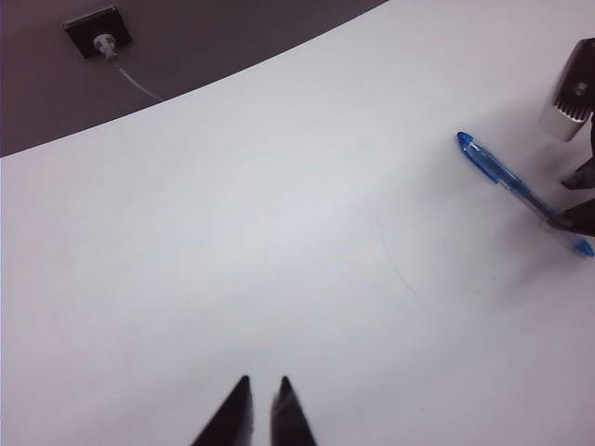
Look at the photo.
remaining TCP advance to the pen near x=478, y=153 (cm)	28.5
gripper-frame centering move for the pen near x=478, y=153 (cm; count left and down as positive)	(-15.5, 4.4)
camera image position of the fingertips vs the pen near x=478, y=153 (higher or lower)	lower
